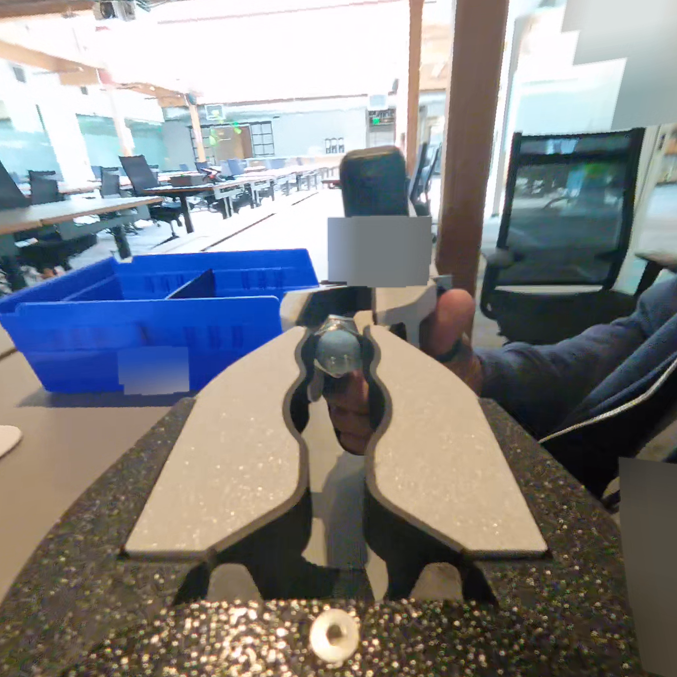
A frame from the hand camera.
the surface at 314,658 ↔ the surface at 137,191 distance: 5207 mm
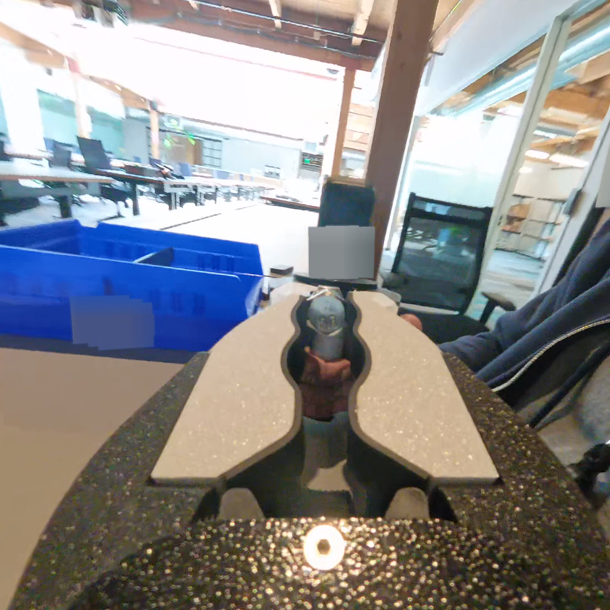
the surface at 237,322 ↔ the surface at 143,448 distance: 321 mm
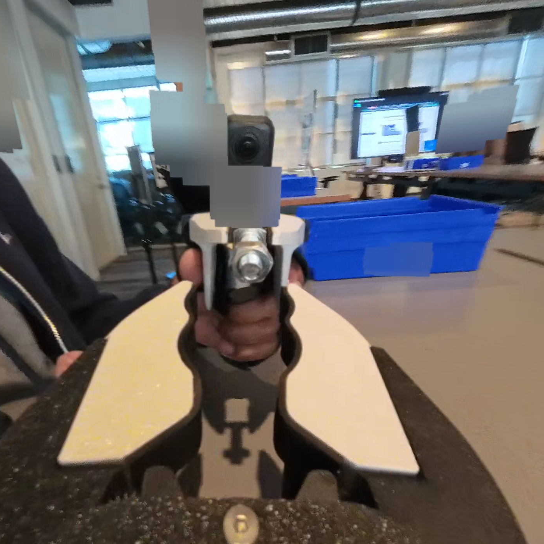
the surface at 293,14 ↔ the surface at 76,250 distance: 4205 mm
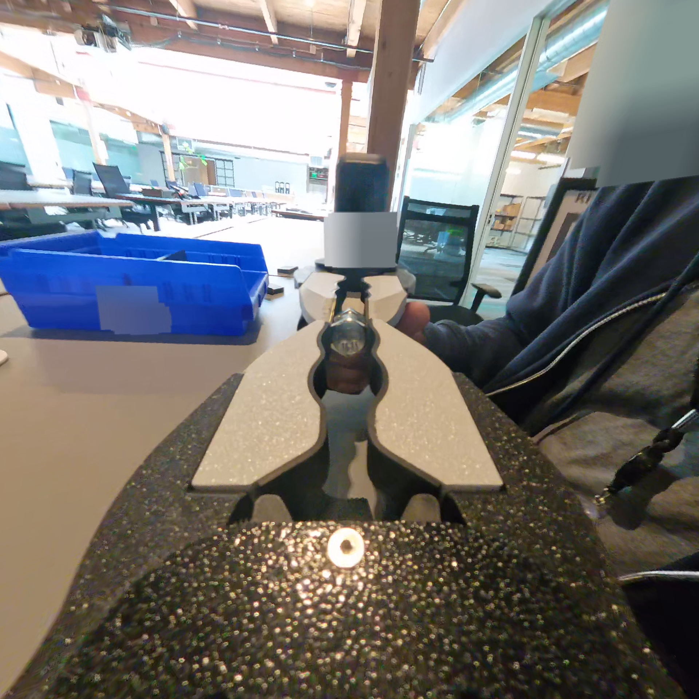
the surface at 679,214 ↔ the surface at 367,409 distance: 304 mm
